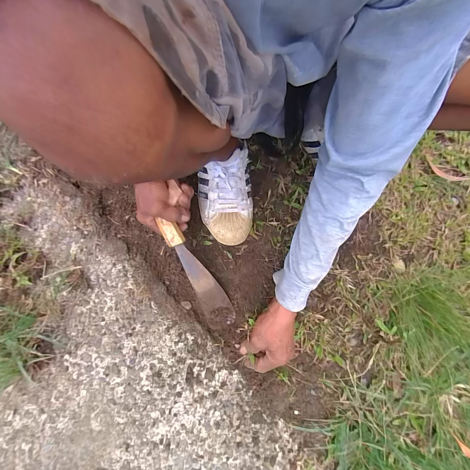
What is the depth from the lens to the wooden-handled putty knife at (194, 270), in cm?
45.2
